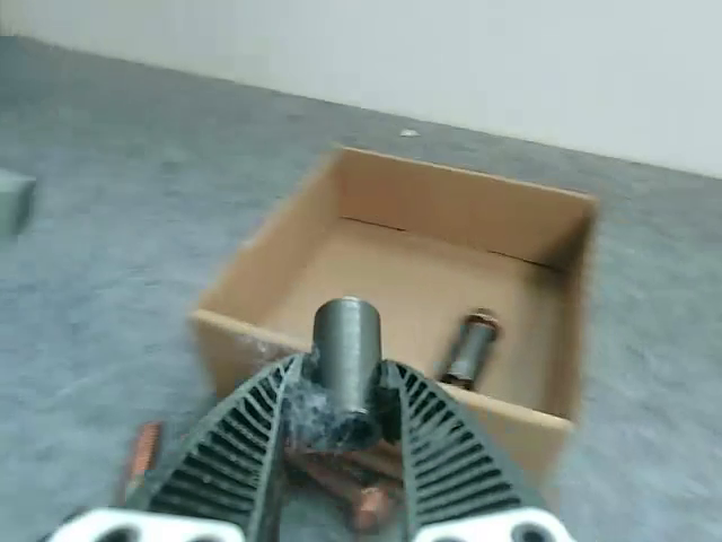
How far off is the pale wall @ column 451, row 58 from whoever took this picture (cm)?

42.5 centimeters.

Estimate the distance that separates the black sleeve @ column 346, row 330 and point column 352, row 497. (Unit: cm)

10.4 centimeters.

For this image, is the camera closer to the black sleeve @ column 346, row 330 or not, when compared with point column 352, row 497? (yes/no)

Yes.

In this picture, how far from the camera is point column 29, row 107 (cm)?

47.3 centimeters.

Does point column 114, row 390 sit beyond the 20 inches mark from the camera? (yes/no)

No.

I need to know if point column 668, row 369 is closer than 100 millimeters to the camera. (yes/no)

No.

